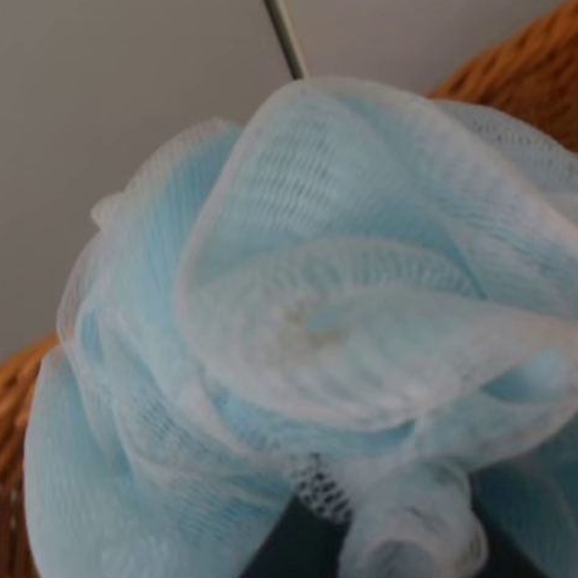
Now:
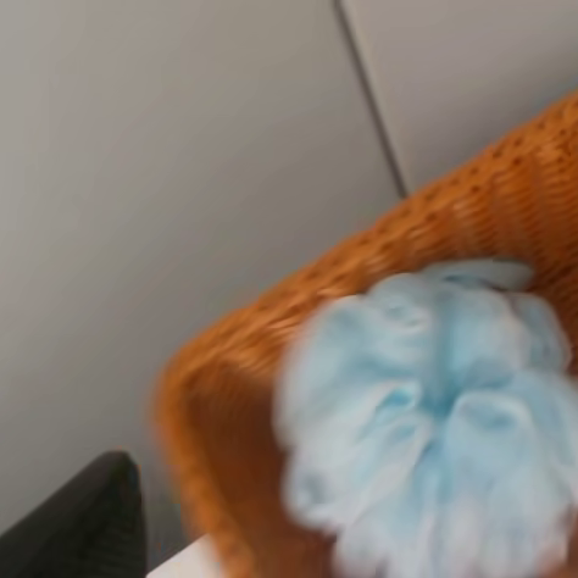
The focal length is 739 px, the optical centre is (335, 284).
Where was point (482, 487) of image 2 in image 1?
out of view
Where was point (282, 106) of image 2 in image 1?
[157, 40]
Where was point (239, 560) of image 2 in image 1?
out of view
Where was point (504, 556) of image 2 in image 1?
out of view
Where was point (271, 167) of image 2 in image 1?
[149, 132]
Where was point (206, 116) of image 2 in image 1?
[38, 47]
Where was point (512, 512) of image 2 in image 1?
out of view
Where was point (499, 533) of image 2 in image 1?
out of view
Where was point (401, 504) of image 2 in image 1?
out of view
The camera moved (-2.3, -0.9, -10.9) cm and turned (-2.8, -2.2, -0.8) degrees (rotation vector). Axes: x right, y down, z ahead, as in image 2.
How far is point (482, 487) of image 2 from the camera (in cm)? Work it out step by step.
Same point in image 1: out of view, so can't triangulate
Depth ≈ 29.8 cm
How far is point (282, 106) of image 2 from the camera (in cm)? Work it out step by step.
Same point in image 1: (157, 40)
Lens distortion: small
Without the rotation = (157, 40) rotated by (2.8, 2.2, 0.8) degrees = (188, -1)
Disparity in y = -1 − 106 = -107 px
Pixels from centre = -1 − 284 = -285 px
Depth = (focal length × move down − pixels from centre × move ahead) ÷ disparity = (739 × (-0.9) − (-285) × (-10.9)) ÷ (-107) = (-665.1 − 3106.5) ÷ (-107) = -3771.6 ÷ (-107) = 35.2 cm
